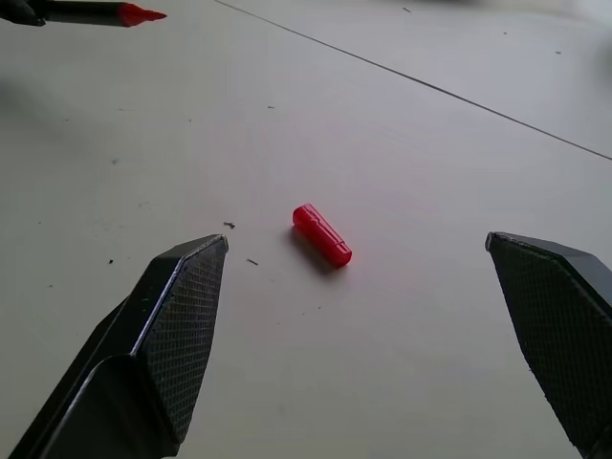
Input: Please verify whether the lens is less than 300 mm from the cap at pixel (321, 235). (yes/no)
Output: yes
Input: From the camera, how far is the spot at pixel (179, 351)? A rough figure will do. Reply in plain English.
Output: Looking through the camera, the spot at pixel (179, 351) is about 69 mm away.
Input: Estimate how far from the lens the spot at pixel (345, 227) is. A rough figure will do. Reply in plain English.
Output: The camera is separated from the spot at pixel (345, 227) by 179 mm.
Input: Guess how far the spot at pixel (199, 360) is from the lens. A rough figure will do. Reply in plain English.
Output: The range from the camera to the spot at pixel (199, 360) is 79 mm.
